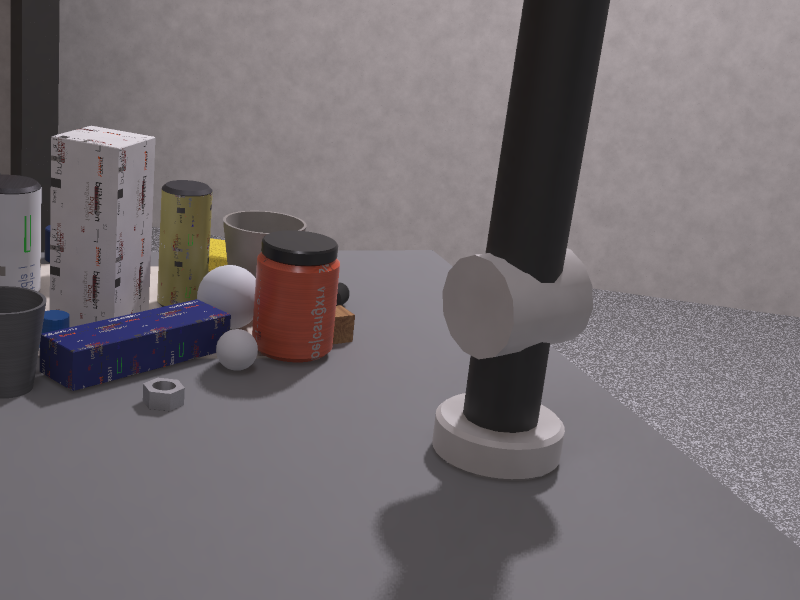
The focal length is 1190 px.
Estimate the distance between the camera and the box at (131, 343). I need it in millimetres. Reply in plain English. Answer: Its depth is about 1094 millimetres.
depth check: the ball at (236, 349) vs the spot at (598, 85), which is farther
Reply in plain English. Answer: The spot at (598, 85), I'd say.
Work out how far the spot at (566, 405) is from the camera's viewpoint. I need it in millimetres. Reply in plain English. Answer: It's 1154 millimetres away.
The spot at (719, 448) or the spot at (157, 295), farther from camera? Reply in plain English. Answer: Looks like the spot at (719, 448).
